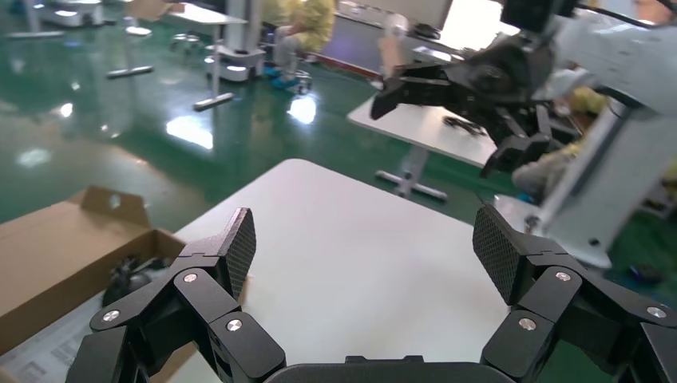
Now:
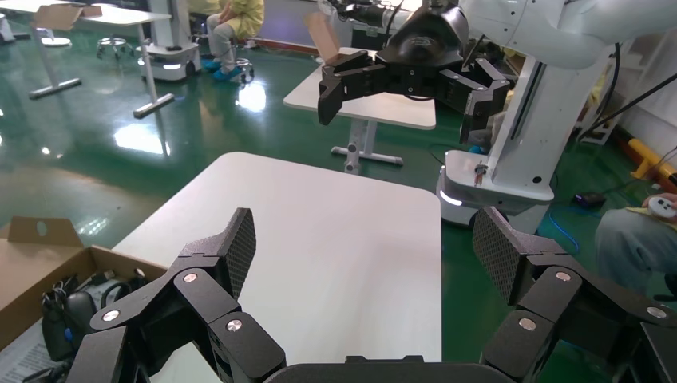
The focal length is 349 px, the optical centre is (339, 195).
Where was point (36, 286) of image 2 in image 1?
[102, 259]
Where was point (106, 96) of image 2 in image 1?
[170, 87]
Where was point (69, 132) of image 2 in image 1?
[131, 114]
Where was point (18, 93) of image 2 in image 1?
[95, 72]
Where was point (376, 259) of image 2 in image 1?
[438, 299]
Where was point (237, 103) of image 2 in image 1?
[288, 112]
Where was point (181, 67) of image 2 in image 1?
[245, 70]
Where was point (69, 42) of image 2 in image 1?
[148, 33]
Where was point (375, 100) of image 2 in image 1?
[435, 128]
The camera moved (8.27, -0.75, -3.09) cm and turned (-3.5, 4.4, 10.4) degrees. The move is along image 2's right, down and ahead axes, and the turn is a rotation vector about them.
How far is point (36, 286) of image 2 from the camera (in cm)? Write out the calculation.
Same point in image 1: (102, 259)
Lens distortion: small
Without the rotation = (102, 259) rotated by (3.5, -4.4, -10.4) degrees = (79, 286)
Disparity in x = 79 − 36 = 43 px
Pixels from centre = 79 − 339 = -260 px
Depth = (focal length × move right − pixels from centre × move ahead) / disparity = (349 × 8.27 − (-260) × (-3.09)) / 43 = (2886.23 − 803.4) / 43 = 2082.83 / 43 = 48.4 cm
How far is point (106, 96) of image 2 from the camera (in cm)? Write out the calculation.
Same point in image 1: (170, 87)
Lens distortion: small
Without the rotation = (170, 87) rotated by (3.5, -4.4, -10.4) degrees = (112, 95)
Disparity in x = 112 − 106 = 6 px, too small to triangulate
Depth by eye ≈ 310.0 cm
